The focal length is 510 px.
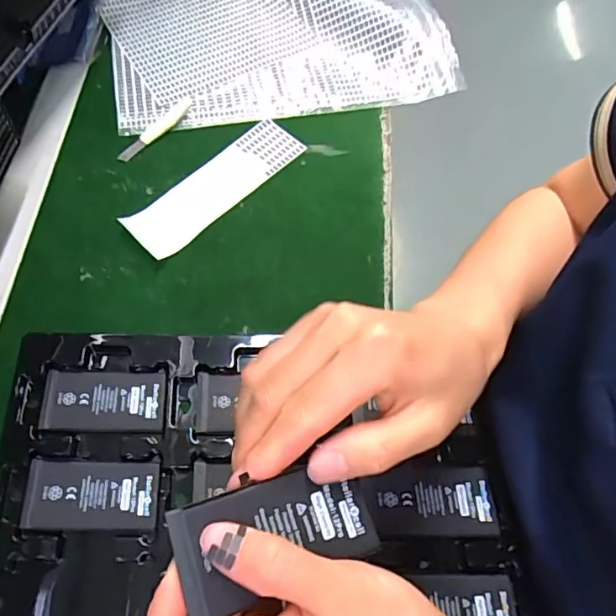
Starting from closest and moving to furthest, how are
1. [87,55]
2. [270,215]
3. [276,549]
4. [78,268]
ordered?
1. [276,549]
2. [78,268]
3. [270,215]
4. [87,55]

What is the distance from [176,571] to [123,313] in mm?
231

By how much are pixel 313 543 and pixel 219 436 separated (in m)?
0.144

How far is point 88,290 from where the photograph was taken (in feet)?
1.258

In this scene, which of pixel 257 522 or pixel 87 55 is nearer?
pixel 257 522

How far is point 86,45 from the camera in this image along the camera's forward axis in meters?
0.503

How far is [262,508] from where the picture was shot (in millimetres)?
210

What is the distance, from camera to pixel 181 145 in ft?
1.522

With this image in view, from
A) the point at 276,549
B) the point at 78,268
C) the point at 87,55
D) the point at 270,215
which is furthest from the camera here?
the point at 87,55

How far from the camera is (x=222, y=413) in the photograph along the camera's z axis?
1.149 ft

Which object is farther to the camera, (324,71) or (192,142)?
(324,71)

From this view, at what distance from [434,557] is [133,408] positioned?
0.216 m

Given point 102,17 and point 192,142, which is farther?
point 102,17

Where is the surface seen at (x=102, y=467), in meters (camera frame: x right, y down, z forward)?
(-0.138, 0.107, 0.322)

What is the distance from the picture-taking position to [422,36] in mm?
528

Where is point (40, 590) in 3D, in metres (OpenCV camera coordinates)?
(-0.163, 0.173, 0.286)

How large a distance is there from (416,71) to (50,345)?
42.5 cm

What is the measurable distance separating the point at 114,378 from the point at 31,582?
0.447 ft

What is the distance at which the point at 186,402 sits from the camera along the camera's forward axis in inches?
13.80

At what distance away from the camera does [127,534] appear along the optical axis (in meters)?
0.307

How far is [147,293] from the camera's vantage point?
389 millimetres

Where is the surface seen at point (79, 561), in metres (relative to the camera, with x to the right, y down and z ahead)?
(-0.143, 0.158, 0.296)

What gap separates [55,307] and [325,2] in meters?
0.431
